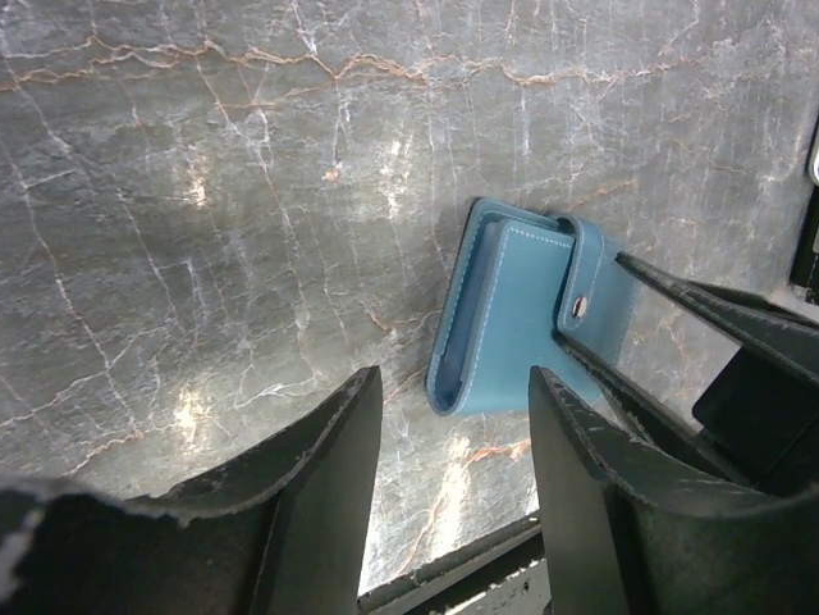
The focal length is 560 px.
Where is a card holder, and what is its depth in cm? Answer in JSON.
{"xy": [538, 282], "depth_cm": 20.3}
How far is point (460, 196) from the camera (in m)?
0.19
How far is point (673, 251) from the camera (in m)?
0.31
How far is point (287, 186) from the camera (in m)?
0.15
